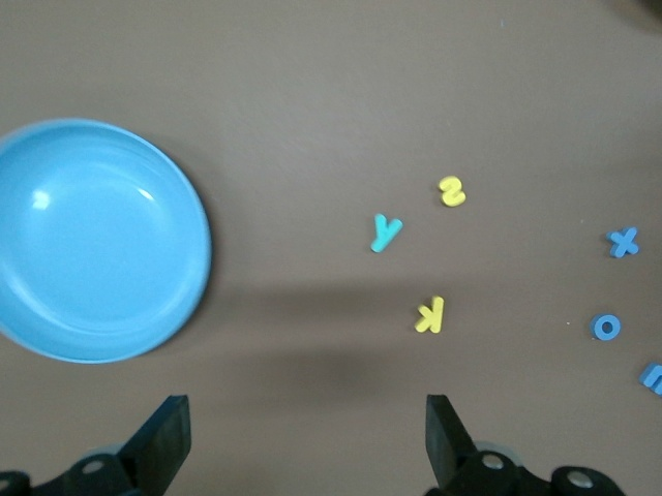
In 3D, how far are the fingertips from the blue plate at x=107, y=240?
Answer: Approximately 26.0 centimetres
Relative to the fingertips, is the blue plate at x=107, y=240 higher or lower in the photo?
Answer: Higher
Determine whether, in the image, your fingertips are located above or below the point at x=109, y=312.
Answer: Below
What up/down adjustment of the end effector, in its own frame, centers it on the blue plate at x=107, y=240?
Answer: 5.7 centimetres up
